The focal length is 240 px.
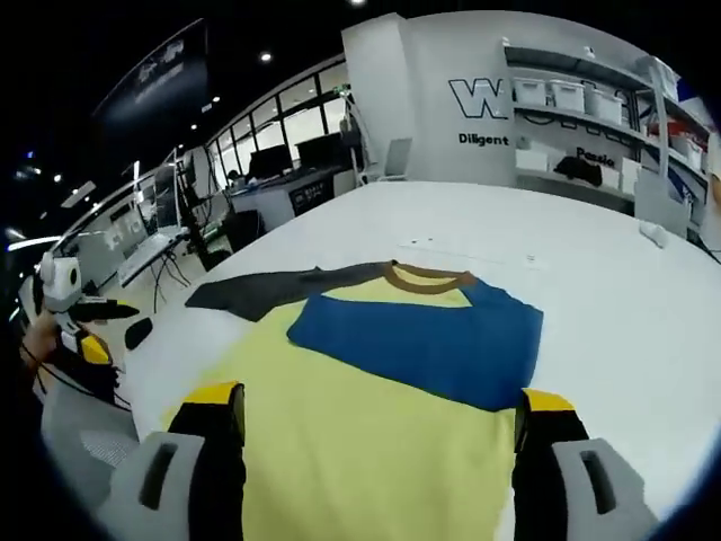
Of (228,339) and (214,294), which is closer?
(228,339)

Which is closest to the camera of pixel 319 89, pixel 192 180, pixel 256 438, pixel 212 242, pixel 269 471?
pixel 269 471

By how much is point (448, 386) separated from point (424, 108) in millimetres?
2708

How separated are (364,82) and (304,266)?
2503 mm

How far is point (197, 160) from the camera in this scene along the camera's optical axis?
435.0 centimetres

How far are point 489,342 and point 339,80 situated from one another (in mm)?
3905

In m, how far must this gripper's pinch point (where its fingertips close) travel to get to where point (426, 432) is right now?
0.088

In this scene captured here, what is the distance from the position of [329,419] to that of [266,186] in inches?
95.56

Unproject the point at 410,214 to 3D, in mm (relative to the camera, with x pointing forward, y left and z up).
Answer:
(609, -98, 181)

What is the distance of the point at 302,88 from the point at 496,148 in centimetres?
317.5

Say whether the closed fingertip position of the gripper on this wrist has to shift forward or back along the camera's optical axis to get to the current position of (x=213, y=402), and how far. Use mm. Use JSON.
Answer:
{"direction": "back", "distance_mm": 57}

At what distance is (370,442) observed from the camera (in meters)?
0.168

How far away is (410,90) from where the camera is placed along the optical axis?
1758 mm

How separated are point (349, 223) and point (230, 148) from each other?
230.80 inches

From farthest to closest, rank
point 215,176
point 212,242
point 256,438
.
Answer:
point 215,176 > point 212,242 > point 256,438

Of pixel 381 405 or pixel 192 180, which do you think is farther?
pixel 192 180

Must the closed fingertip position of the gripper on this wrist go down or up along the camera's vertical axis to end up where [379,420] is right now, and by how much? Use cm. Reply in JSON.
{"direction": "down", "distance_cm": 6.7}

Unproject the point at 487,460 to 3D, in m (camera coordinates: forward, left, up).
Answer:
(0.134, -0.090, -0.141)

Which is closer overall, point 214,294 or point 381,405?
point 381,405

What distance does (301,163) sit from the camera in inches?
132.84

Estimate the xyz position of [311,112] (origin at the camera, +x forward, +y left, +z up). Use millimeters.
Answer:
(3041, 1013, 2777)

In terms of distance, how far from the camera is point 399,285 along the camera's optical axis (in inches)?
13.54

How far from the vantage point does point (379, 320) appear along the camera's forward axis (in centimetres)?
28.9

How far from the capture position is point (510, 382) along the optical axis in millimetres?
181

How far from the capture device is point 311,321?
0.995 ft

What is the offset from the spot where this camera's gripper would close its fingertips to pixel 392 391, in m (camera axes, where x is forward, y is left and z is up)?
(0.080, -0.007, -0.048)

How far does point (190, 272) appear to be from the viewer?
9.139 feet
